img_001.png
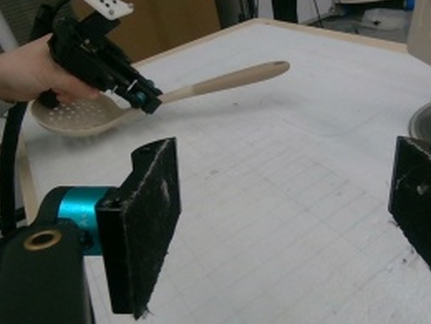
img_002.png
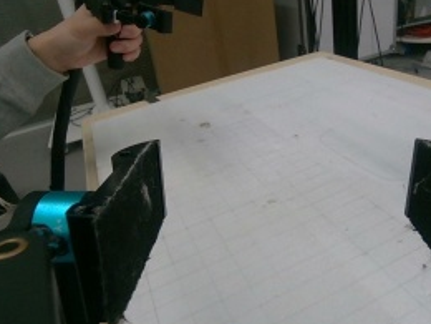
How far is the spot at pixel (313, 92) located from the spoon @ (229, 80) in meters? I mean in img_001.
0.111
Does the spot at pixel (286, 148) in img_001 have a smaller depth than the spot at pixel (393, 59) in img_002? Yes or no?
Yes
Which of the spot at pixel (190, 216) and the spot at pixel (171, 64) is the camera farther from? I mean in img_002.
spot at pixel (171, 64)
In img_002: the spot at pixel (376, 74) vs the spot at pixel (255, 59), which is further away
spot at pixel (255, 59)
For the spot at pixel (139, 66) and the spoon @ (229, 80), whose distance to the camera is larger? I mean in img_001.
spot at pixel (139, 66)
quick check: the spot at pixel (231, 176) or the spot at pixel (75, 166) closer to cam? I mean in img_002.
spot at pixel (231, 176)
